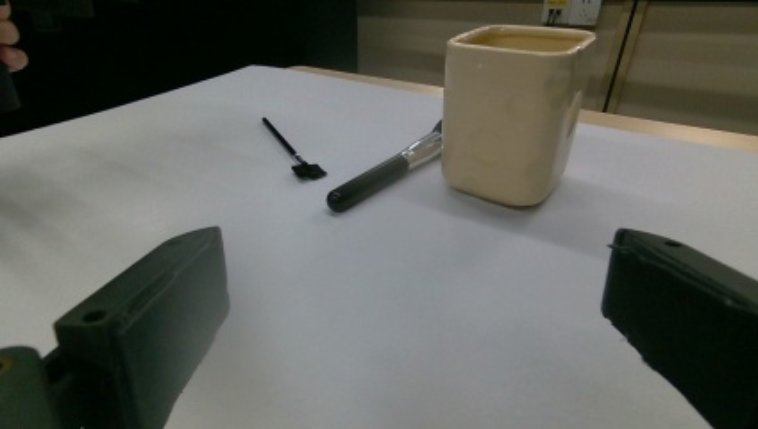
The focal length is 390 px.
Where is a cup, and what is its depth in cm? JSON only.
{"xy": [515, 109], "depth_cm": 23.8}
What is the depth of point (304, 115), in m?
0.463
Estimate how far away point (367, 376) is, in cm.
17.9
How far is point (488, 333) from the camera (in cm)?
19.5
